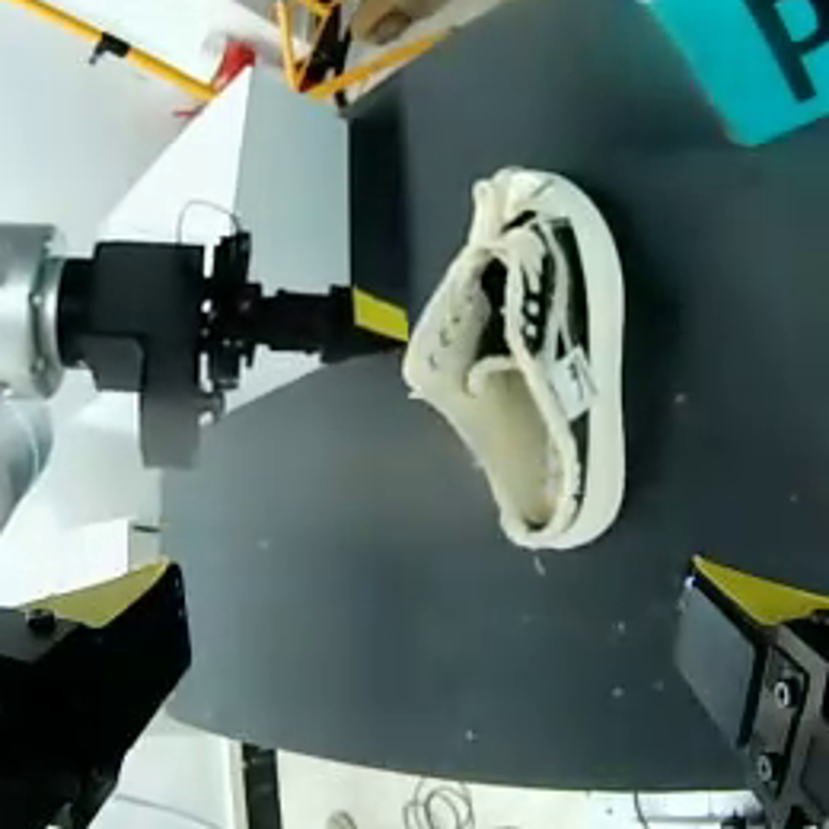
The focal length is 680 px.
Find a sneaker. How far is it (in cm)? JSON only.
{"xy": [514, 349], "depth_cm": 38.1}
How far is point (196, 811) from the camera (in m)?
1.440
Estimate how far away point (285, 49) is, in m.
2.156
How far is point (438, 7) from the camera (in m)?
1.973
